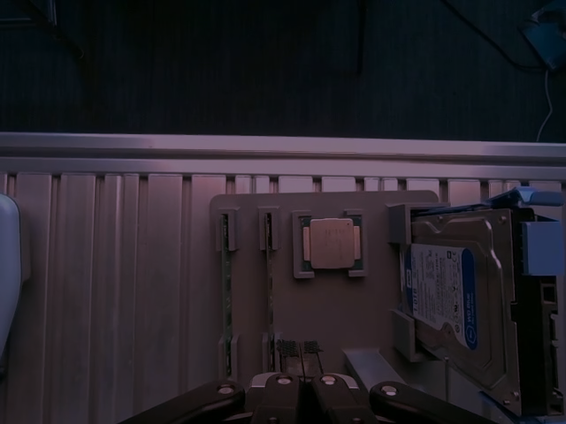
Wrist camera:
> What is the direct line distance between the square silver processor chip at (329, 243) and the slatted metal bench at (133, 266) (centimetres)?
17.7 centimeters
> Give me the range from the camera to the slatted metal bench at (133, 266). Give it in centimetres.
31.5 centimeters
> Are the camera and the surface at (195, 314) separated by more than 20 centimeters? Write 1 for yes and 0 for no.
1
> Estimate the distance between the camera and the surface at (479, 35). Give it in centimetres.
124.7 centimeters
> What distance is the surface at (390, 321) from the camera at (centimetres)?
31.3 centimeters
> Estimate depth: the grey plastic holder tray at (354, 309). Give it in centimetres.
31.2 centimeters
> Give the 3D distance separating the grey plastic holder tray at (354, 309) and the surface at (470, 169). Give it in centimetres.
17.4 centimeters
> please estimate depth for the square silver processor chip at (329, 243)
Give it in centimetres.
29.9 centimeters
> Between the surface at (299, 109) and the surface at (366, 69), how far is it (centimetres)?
28.0 centimeters
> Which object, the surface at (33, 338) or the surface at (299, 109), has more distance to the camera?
the surface at (299, 109)
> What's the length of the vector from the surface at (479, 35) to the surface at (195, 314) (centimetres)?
143.4 centimeters
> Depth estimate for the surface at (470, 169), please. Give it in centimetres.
33.0 centimeters
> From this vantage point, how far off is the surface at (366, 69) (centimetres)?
120.9 centimeters
